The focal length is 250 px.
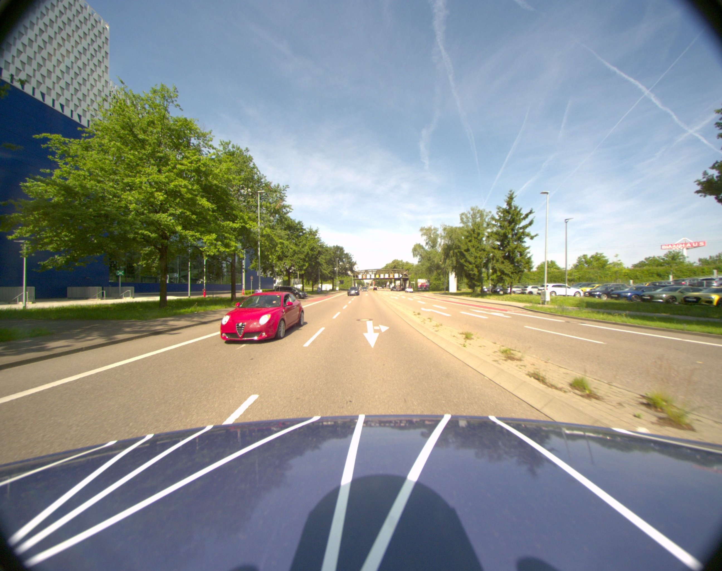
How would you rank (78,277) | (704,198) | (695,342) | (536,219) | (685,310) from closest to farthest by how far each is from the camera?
1. (695,342)
2. (704,198)
3. (685,310)
4. (78,277)
5. (536,219)

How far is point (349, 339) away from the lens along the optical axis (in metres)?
8.12

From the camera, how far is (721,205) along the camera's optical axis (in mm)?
11803

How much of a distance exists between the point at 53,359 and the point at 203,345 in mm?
3023

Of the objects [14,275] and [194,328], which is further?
[14,275]

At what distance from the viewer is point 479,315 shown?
15.1 meters

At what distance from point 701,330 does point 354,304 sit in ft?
63.1

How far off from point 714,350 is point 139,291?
177 feet

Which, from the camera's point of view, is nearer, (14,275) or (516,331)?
(516,331)

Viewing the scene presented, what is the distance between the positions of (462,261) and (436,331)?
3541 cm

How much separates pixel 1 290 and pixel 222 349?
26080 millimetres

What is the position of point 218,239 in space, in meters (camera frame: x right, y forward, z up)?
(-9.73, 17.18, 3.31)

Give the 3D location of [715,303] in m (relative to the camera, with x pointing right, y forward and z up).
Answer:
(23.04, 16.56, -1.01)

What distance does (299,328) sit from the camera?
10.0m

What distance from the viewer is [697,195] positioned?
34.3ft

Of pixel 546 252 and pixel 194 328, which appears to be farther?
pixel 546 252

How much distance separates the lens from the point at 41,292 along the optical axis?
21.6 meters

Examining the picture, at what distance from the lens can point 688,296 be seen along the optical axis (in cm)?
1749

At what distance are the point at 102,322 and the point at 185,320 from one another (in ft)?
10.4

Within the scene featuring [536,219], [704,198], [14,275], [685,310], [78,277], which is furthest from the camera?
[536,219]

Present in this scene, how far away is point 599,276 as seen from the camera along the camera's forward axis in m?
61.8

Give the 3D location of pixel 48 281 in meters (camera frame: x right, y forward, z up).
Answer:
(-27.36, 22.12, 0.64)

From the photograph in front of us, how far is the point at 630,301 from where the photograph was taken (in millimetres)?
19107
